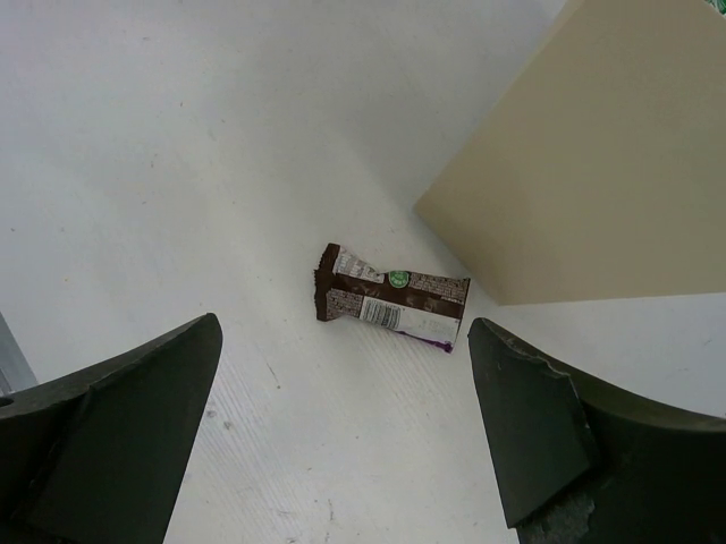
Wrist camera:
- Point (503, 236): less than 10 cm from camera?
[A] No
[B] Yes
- [A]
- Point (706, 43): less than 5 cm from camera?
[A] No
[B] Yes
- [A]
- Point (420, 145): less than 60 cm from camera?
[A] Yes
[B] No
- [A]
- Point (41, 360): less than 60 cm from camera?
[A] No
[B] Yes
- [B]
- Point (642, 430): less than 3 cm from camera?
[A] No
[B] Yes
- [A]
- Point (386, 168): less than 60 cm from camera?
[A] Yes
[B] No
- [A]
